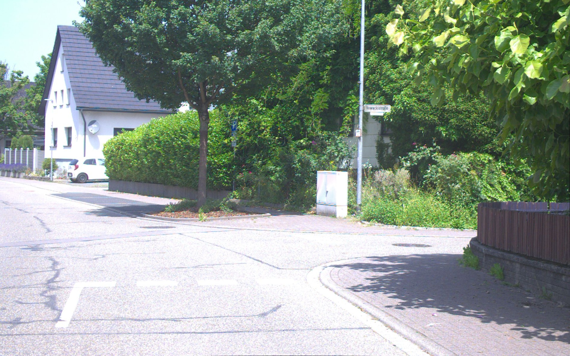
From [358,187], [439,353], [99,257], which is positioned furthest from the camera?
[358,187]

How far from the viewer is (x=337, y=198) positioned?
26170 millimetres

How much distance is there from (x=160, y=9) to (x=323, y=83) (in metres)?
9.43

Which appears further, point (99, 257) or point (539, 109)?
point (99, 257)

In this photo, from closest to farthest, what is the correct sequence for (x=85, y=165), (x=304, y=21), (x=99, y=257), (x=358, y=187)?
(x=99, y=257) → (x=304, y=21) → (x=358, y=187) → (x=85, y=165)

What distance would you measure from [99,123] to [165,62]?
3575 centimetres

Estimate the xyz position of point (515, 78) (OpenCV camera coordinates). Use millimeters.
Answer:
(1957, -805, 8554)

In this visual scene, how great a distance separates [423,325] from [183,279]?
456 centimetres

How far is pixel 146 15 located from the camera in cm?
2343

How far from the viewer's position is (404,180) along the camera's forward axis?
2418cm

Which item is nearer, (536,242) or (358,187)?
(536,242)

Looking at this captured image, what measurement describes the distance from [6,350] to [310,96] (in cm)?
2429

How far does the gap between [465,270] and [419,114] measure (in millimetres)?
12002

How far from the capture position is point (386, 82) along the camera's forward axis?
27.7 meters

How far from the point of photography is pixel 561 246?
1078 centimetres

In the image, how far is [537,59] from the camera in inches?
339

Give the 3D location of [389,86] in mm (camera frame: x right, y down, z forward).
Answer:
(2877, -2367, 27478)

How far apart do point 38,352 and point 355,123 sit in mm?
23130

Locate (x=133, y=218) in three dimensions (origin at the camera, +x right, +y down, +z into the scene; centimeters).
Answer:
(-379, 110, 2572)

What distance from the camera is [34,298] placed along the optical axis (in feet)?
37.3

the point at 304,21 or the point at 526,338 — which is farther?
the point at 304,21

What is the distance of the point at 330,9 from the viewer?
25.5 m

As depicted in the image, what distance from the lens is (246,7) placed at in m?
23.6
